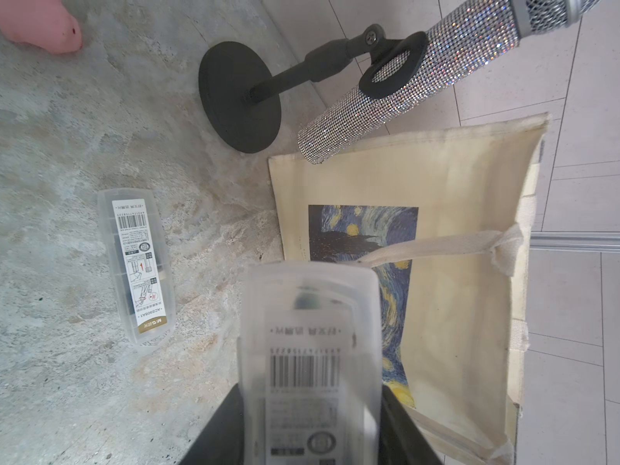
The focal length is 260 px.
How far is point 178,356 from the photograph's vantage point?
0.266 metres

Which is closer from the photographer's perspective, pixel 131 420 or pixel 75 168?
pixel 75 168

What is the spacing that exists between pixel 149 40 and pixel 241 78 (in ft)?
0.299

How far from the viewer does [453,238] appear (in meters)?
0.193

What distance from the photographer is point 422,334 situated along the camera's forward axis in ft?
0.768

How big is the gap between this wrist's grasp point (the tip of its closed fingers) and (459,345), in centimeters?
17.4

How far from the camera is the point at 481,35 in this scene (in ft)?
0.551

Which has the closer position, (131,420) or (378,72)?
(378,72)

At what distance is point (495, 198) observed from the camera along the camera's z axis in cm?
19.7

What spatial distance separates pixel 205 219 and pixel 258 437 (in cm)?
25.3

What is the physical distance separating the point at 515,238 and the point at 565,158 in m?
0.422

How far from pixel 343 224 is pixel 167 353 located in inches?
8.73

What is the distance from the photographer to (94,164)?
0.213 m

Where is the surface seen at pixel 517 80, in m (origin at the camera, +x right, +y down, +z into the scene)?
(0.289, -0.197, 0.370)

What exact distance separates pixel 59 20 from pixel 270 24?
246 millimetres

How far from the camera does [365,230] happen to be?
0.276 meters

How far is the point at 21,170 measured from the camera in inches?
7.12

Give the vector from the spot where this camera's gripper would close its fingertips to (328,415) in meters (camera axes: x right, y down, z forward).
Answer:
(0.005, -0.010, -0.027)

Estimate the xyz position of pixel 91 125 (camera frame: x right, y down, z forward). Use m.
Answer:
(-0.175, -0.080, 0.212)

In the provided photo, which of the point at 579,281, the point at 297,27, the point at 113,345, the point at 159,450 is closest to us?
the point at 113,345

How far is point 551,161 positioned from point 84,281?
67.3 centimetres

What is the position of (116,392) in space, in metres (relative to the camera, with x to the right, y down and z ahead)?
(-0.171, 0.133, 0.224)

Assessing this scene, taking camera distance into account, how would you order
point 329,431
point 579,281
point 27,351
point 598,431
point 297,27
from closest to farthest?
point 329,431
point 27,351
point 297,27
point 598,431
point 579,281

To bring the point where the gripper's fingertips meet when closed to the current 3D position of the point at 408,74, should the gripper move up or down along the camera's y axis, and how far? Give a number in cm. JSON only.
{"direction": "up", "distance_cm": 16.1}

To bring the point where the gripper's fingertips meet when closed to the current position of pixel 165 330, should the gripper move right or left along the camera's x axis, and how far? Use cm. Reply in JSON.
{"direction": "left", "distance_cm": 14.1}

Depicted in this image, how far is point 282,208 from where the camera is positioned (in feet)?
1.187
